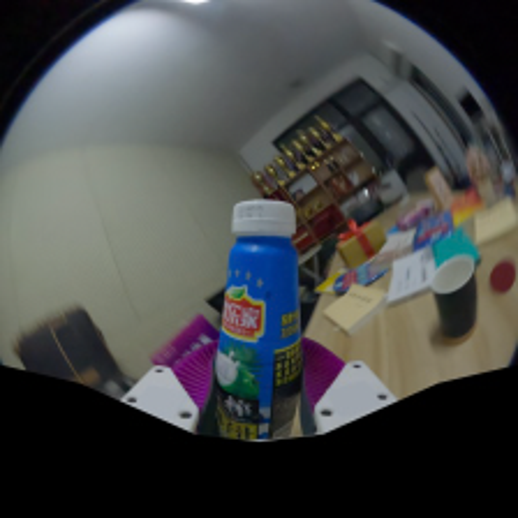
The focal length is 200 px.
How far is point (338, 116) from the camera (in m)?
2.603
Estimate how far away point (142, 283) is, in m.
1.336
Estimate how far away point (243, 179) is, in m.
3.282
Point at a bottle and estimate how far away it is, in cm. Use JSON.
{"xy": [257, 364], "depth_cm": 8.8}
